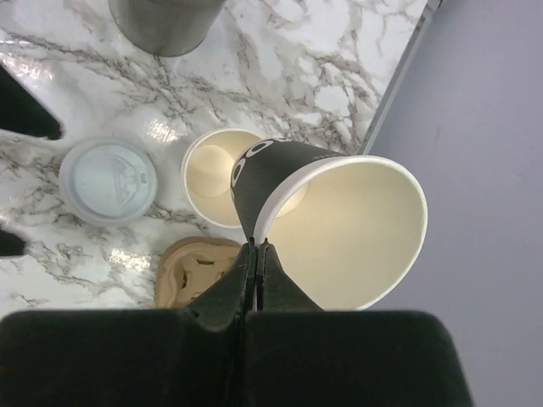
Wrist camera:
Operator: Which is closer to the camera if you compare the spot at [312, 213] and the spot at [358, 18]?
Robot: the spot at [312, 213]
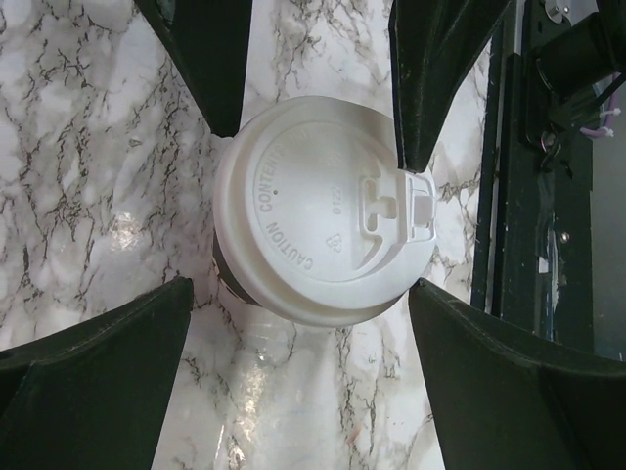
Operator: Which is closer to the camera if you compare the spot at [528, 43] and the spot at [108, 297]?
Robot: the spot at [108, 297]
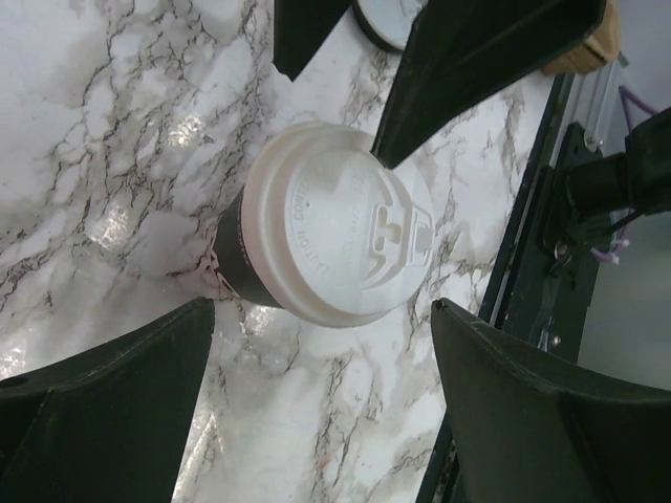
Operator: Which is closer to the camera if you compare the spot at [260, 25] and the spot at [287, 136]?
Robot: the spot at [287, 136]
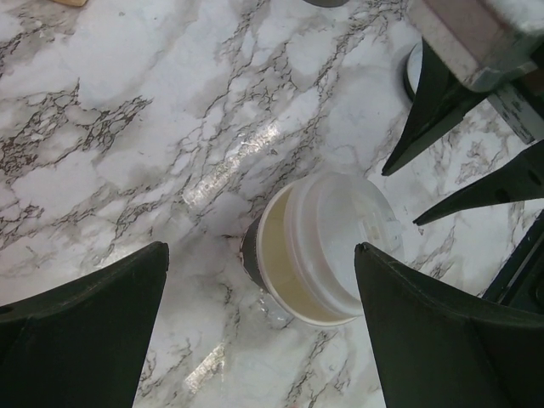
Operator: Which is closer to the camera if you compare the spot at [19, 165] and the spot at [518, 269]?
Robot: the spot at [19, 165]
